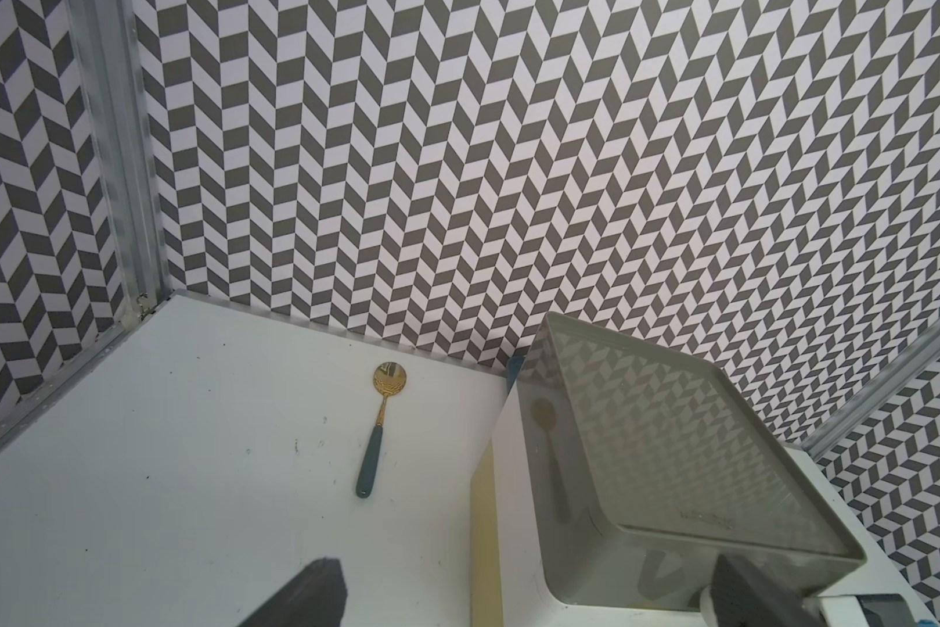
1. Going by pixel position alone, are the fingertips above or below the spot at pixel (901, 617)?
In the photo, the fingertips are above the spot at pixel (901, 617).
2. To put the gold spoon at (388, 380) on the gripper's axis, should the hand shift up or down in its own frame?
You'd move down.
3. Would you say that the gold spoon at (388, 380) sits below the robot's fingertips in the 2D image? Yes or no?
No.
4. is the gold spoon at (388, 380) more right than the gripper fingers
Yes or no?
No
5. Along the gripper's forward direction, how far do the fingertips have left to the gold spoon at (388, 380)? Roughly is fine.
Close to 37 centimetres.
